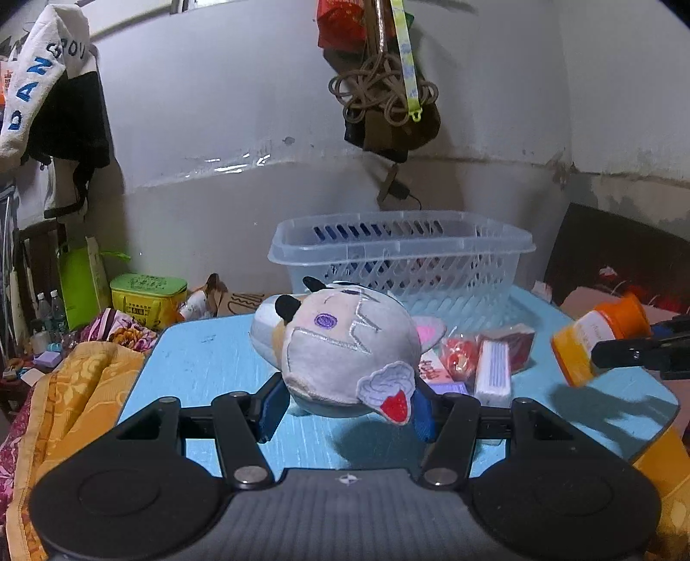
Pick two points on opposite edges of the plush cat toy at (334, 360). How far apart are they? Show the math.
Actual size ≈ 5.6 cm
Edges: (313, 413), (364, 287)
Size in the image = sqrt((364 - 313)^2 + (413 - 287)^2) = 136 px
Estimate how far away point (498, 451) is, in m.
0.207
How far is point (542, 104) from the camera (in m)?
0.942
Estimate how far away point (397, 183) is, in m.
1.003
